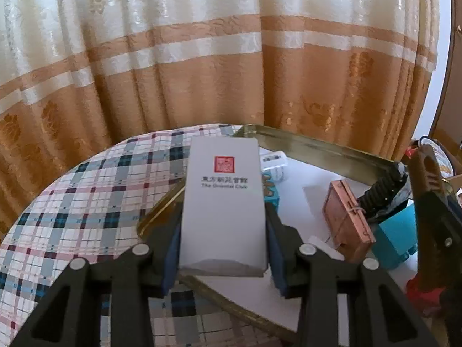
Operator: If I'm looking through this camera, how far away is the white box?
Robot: approx. 9.3 centimeters
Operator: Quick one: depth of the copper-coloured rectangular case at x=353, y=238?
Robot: approx. 14.4 centimeters
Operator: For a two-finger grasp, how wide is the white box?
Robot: approx. 3.9 centimeters
